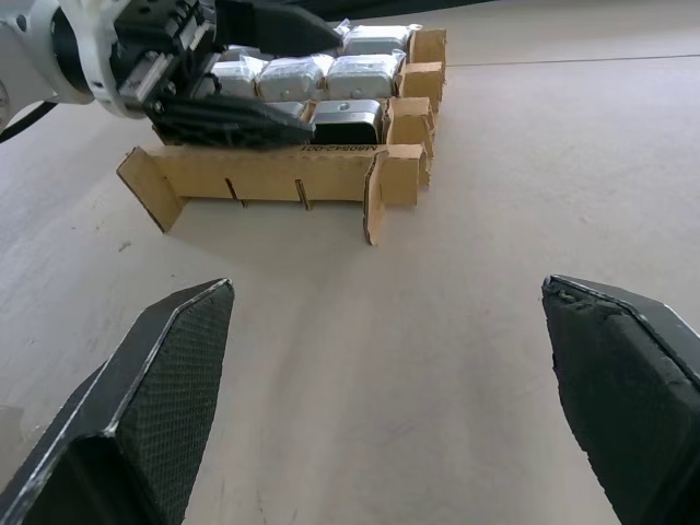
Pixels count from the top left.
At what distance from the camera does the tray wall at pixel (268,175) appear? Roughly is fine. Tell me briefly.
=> Somewhere near 26 cm.
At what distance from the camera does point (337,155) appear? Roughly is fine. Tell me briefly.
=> Somewhere near 24 cm.
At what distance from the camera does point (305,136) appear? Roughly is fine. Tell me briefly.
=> Somewhere near 23 cm.
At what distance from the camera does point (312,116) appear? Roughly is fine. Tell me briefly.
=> Somewhere near 26 cm.
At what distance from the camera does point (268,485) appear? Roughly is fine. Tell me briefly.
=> Somewhere near 16 cm.
